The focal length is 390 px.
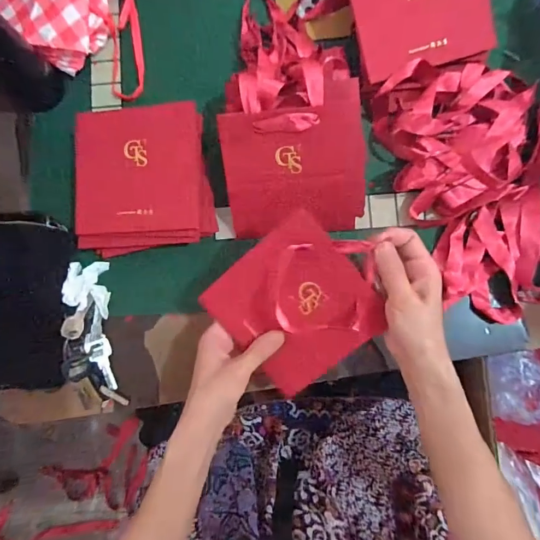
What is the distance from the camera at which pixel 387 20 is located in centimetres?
42.3

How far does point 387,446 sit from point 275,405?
0.167 meters

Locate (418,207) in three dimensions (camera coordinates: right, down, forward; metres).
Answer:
(0.169, -0.071, 0.440)

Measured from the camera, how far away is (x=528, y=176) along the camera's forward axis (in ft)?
1.394

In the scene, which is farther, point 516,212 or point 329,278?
point 516,212

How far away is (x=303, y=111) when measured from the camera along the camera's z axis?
386mm

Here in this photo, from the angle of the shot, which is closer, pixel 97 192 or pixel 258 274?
pixel 258 274

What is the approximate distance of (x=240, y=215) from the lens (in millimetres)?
438

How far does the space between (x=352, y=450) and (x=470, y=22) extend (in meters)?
0.528

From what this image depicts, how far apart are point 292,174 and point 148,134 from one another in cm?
16.5

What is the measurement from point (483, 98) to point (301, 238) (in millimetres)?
274

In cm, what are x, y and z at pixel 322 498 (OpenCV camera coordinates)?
(6.3, 27.5, 46.4)

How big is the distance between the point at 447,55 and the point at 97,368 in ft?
1.736

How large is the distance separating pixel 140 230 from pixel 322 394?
0.354 meters

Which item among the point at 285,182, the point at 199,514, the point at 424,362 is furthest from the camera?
the point at 199,514

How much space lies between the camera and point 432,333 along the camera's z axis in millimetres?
341

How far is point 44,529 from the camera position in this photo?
95.9cm

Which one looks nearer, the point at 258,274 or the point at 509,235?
the point at 258,274

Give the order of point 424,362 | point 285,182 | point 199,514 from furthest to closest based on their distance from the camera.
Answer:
point 199,514, point 285,182, point 424,362

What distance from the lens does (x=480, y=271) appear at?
430mm

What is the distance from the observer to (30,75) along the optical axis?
459 mm

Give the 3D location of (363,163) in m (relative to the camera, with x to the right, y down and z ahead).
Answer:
(0.106, -0.121, 0.439)

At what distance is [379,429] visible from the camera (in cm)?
51.6
